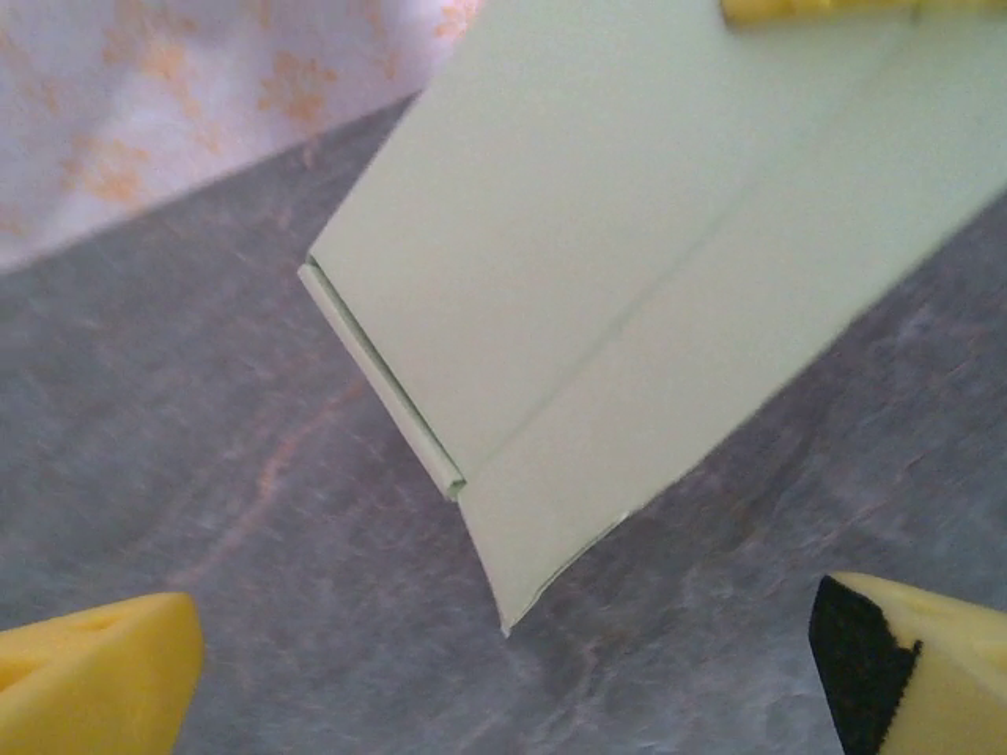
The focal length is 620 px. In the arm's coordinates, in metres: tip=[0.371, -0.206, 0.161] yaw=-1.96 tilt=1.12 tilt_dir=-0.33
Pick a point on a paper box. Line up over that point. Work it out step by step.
Paper box: pixel (638, 205)
Going straight down, the gripper lands at: (565, 747)
Offset right in the picture ≈ 0.032 m
Offset up in the picture ≈ 0.088 m
Picture right, in the arm's axes = (cos(yaw), sin(yaw)) = (cos(-1.96), sin(-1.96)) = (-0.379, -0.925)
Picture up, in the arm's axes = (-sin(yaw), cos(yaw)) = (0.925, -0.379)
Move = offset right × picture right + offset up × picture up = 0.032 × (-0.379, -0.925) + 0.088 × (0.925, -0.379) = (0.069, -0.063) m
Target = tip + move = (0.371, -0.206) + (0.069, -0.063) = (0.440, -0.269) m
Length of the move = √(0.069² + (-0.063)²) = 0.093 m
Lined up before moving (within 0.02 m)? 0.093 ≥ 0.02, so no
